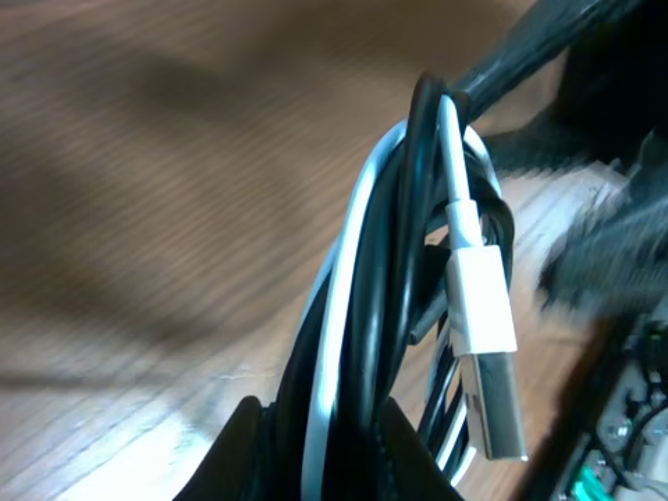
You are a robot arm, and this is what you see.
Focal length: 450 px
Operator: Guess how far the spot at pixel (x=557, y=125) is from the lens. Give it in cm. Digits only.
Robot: 15.0
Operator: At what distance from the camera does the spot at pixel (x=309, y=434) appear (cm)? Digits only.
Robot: 7.7
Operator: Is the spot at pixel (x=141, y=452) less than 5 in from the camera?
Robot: No.
